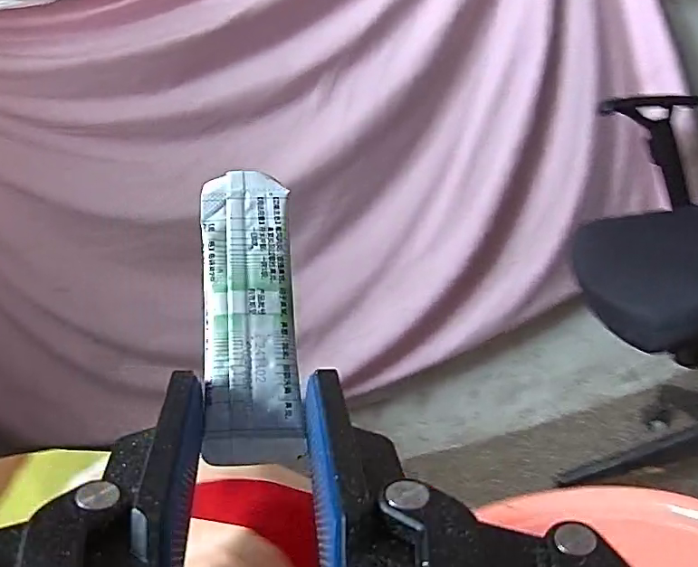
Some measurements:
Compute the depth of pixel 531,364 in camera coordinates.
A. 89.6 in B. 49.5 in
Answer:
B
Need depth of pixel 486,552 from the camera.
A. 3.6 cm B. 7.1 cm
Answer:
B
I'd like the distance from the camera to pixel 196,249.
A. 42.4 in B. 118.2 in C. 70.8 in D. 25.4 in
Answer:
A
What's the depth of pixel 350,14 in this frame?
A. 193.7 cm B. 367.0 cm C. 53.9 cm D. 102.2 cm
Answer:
D
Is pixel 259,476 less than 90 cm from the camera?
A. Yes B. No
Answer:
A
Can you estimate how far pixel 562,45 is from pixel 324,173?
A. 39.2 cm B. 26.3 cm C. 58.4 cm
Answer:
C
